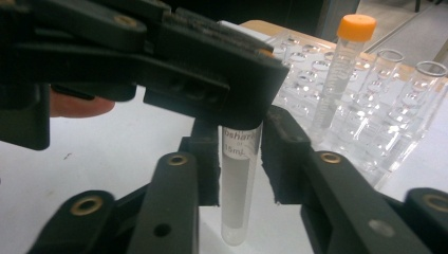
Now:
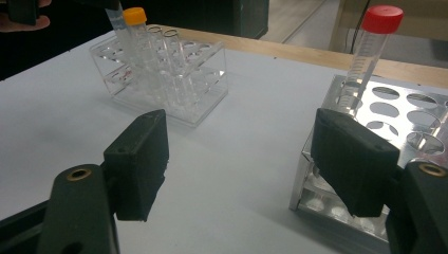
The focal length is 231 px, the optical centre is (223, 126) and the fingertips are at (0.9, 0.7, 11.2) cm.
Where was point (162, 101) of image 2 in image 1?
[319, 141]
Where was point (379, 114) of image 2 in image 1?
out of view
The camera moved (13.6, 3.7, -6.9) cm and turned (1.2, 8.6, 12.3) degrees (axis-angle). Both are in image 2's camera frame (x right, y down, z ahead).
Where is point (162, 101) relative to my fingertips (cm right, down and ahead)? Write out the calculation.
Match in image 1: (319, 141)
Lens distortion: small
With the camera's turn undone = (319, 141) rotated by (-1.2, -8.6, -12.3) degrees = (282, 129)
Parallax in x = 282 - 162 = 120 px
Pixels from centre = 282 - 223 = 59 px
Depth = (focal length · move right - pixels from centre · move ahead) / parallax = (231 · 13.6 - 59 · (-6.9)) / 120 = (3141.6 - (-407.1)) / 120 = 3548.7 / 120 = 29.6 cm
Right of the camera = (x - centre x) · depth / focal length = (162 - 223) · 29.6 / 231 = -7.8 cm
Down from the camera = (y - centre y) · depth / focal length = (101 - 126) · 29.6 / 231 = -3.2 cm
From the fingertips = (right, down, depth) - fingertips = (-7.8, -3.2, 29.6) - (0.9, 0.7, 11.2) = (-8.7, -3.9, 18.4) cm
Between the fingers? no
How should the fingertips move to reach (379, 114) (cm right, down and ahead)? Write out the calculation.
Match in image 1: out of view, so can't triangulate
Depth by eye ≈ 16.1 cm
Right of the camera = (x - centre x) · depth / focal length = (379 - 223) · 16.1 / 231 = 10.9 cm
Down from the camera = (y - centre y) · depth / focal length = (114 - 126) · 16.1 / 231 = -0.8 cm
From the fingertips = (right, down, depth) - fingertips = (10.9, -0.8, 16.1) - (0.9, 0.7, 11.2) = (10.0, -1.5, 4.9) cm
Between the fingers? no
